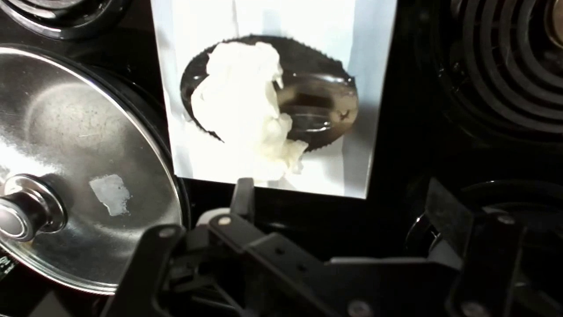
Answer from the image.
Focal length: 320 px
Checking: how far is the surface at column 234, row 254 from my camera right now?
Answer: approximately 4.0 in
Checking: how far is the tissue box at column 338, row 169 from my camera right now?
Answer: approximately 7.2 in
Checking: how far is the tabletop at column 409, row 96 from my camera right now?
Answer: approximately 11.3 in
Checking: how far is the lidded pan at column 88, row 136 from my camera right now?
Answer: approximately 13.7 in
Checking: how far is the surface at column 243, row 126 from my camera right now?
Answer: approximately 6.3 in
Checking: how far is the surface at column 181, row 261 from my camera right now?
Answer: approximately 4.0 in
